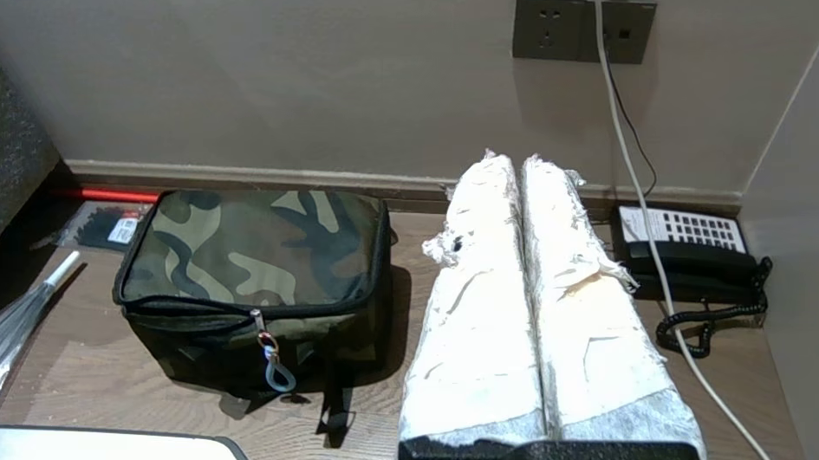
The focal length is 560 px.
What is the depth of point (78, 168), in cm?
98.0
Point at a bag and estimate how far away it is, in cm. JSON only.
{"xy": [252, 292], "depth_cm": 67.9}
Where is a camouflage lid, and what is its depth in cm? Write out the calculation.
Position in the image: (233, 247)
Edge pixels: (130, 249), (378, 249)
Size in the image = 378 - 130 = 248 px
Actual size: about 31.1 cm
Distance from the camera = focal length * actual size / size in the image = 560 * 31.1 / 248 = 70.2 cm
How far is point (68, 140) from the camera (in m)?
0.937
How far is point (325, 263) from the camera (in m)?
0.704
